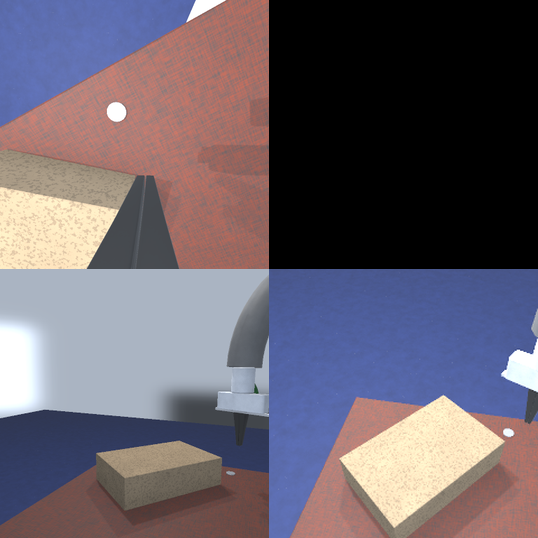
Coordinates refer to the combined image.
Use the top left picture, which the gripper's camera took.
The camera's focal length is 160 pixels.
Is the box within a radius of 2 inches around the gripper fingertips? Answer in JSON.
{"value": false}
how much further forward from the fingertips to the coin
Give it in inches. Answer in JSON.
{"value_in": 3.6}
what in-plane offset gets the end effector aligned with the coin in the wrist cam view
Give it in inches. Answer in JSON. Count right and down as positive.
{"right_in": -1.5, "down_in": -1.5}
